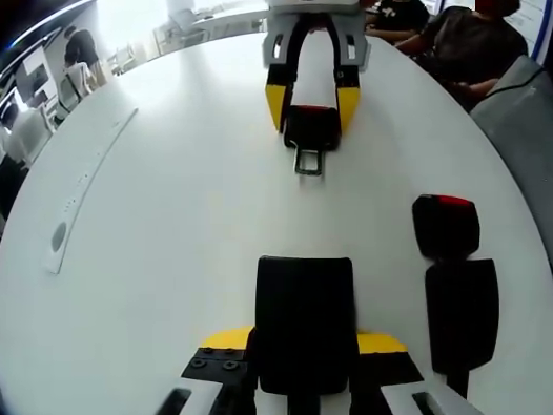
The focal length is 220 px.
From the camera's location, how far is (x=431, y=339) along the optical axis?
9.7 centimetres

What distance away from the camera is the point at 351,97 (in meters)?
0.175

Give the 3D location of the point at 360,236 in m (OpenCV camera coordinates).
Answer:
(0.061, 0.021, 0.153)

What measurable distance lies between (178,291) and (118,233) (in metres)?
0.098

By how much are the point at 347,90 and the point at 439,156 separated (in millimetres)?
126

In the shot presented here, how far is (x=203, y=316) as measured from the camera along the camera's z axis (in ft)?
0.436

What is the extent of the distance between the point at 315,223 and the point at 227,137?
0.455 feet

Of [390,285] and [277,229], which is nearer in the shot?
[390,285]

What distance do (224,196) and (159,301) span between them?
0.328ft

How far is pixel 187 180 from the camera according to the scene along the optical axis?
7.93 inches

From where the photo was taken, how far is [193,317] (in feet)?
0.435

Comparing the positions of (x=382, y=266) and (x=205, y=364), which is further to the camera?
(x=382, y=266)

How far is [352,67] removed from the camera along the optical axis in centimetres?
16.4

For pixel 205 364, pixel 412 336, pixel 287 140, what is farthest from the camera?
pixel 287 140

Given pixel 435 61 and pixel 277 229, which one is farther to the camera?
pixel 435 61

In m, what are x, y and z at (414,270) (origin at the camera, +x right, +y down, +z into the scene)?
(0.099, 0.044, 0.133)

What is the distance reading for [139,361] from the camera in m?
0.114

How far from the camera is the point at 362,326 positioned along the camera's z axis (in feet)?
0.389

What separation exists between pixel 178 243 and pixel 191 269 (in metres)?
0.027

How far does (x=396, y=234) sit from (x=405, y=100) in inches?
9.00

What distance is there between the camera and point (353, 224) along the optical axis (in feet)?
0.521

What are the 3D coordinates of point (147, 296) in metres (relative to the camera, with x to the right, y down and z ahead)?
(-0.103, 0.066, 0.143)

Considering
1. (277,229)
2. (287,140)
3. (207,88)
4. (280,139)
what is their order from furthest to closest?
(207,88) > (280,139) > (287,140) > (277,229)
